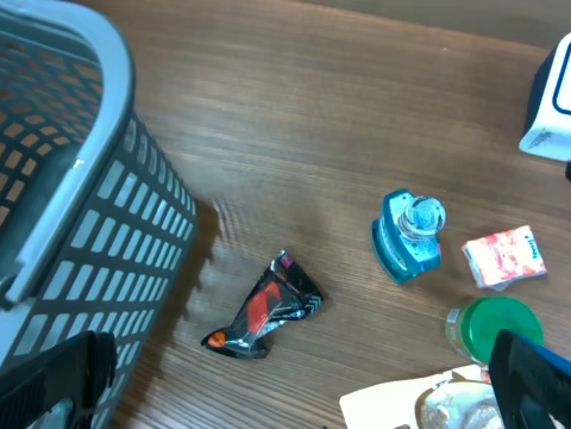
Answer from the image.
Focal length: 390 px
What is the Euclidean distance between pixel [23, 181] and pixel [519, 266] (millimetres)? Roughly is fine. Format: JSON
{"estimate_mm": 599}
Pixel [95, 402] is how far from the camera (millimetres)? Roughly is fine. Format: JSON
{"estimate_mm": 94}
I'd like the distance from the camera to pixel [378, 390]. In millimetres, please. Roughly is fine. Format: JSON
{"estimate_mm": 421}
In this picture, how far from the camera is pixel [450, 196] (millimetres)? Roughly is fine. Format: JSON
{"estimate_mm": 468}
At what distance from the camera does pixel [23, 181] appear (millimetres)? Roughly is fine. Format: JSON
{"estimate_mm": 494}
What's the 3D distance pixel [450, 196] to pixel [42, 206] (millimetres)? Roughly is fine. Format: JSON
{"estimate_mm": 517}
